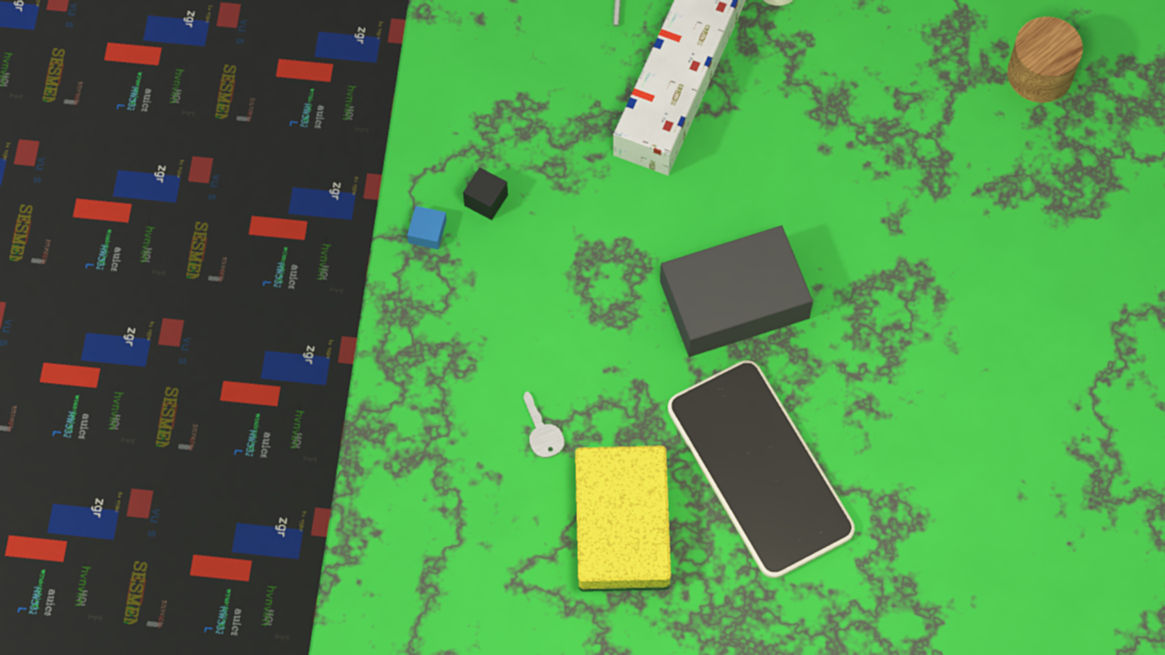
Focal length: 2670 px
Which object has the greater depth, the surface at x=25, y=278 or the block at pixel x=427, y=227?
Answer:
the surface at x=25, y=278
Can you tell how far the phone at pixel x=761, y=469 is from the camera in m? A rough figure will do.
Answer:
around 1.9m
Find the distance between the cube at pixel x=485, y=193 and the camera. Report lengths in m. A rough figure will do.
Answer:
around 2.0m
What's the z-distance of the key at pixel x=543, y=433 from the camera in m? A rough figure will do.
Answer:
around 1.9m
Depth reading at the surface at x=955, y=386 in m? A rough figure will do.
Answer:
around 1.9m
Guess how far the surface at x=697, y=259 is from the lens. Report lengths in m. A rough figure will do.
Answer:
around 1.9m
